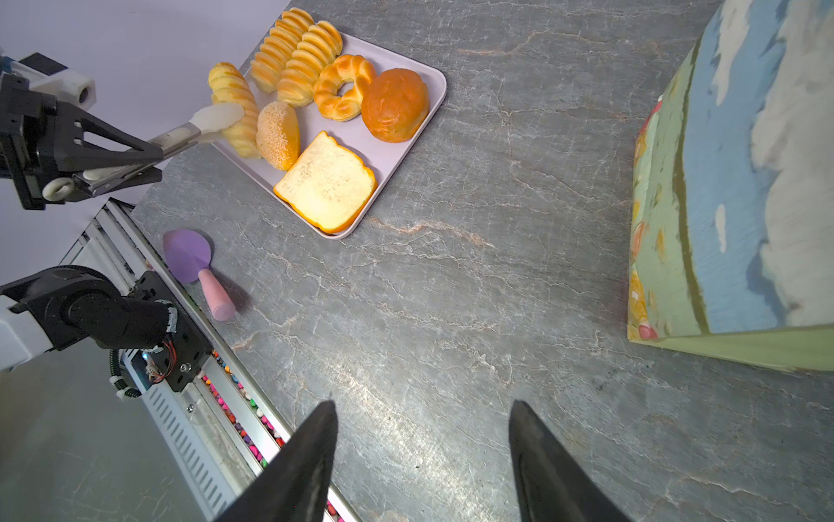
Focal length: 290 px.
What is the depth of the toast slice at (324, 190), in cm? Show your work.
Physical span ≈ 10.8 cm
Edges: (302, 217), (355, 154)
Span in pixels = √((355 - 302)² + (217 - 154)²) = 82 px
Distance = focal length · physical span / span in pixels = 290 · 10.8 / 82 = 38.2 cm
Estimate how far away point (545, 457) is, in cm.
7.0
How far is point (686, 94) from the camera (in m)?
0.196
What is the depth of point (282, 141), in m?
0.421
